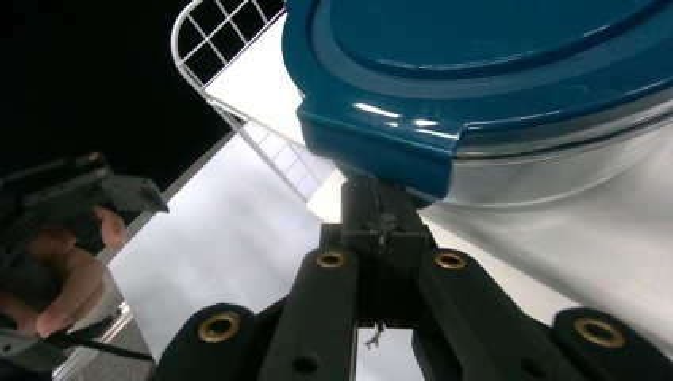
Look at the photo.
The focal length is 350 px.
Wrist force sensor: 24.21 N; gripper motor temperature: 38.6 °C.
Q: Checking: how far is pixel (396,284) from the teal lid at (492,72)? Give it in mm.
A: 57 mm
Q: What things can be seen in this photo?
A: A clear container with a blue lid, a white wire rack, white flat surfaces, a black gripper, and a hand holding a dark device.
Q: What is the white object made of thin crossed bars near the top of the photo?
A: A white wire rack
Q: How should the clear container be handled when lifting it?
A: Grip it firmly and keep it level, lifting it by its body rather than by the lid's clip, which could come open.
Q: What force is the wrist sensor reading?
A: The wrist force sensor reads 24.21 N.
